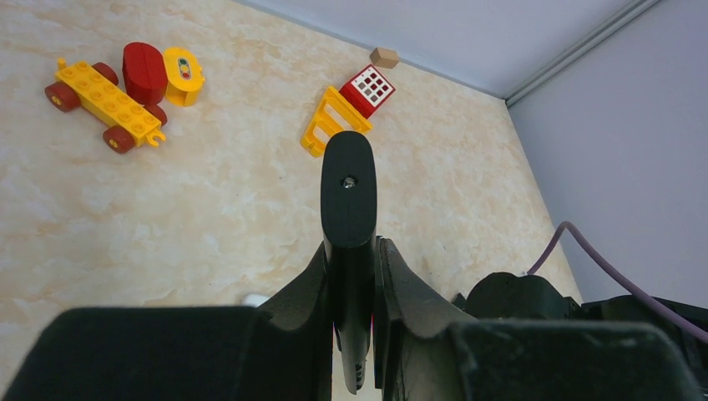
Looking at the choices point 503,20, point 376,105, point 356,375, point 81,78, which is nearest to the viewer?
point 356,375

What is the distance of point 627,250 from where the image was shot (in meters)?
0.74

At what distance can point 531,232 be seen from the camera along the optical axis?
0.75 meters

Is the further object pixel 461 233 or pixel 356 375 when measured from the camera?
pixel 461 233

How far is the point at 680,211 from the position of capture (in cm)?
67.5

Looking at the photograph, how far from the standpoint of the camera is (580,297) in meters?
0.76

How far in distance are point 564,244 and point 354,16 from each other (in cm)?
66.0

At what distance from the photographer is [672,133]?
692 millimetres

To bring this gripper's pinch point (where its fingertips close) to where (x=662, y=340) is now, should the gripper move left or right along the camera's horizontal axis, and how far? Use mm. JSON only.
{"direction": "right", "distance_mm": 29}

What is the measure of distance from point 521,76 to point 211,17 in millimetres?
742

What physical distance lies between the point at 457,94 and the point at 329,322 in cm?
79.5

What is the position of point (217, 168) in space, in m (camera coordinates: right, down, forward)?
(-0.170, -0.038, 0.429)

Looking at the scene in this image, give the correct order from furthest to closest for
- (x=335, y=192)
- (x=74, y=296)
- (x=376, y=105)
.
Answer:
1. (x=376, y=105)
2. (x=74, y=296)
3. (x=335, y=192)

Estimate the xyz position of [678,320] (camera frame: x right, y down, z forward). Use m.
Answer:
(0.231, 0.087, 0.258)

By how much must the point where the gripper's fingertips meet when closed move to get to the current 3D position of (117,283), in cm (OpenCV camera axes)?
(-22.4, 5.7, 18.0)

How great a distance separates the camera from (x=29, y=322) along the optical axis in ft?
0.94

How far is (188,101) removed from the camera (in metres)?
0.43

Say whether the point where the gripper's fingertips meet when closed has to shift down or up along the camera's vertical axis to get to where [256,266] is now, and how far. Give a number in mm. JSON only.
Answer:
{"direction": "down", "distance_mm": 55}

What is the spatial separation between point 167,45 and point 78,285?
31.2cm

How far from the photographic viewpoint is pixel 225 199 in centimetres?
41.9

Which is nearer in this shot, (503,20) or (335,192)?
(335,192)

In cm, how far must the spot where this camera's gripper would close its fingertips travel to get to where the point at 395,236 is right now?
39.6

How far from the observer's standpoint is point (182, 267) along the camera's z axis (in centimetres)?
36.4

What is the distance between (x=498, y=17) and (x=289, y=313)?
808 millimetres

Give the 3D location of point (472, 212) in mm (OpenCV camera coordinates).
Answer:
(208, 22, 667)

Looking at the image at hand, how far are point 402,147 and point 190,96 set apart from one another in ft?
1.14

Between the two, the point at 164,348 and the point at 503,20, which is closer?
the point at 164,348
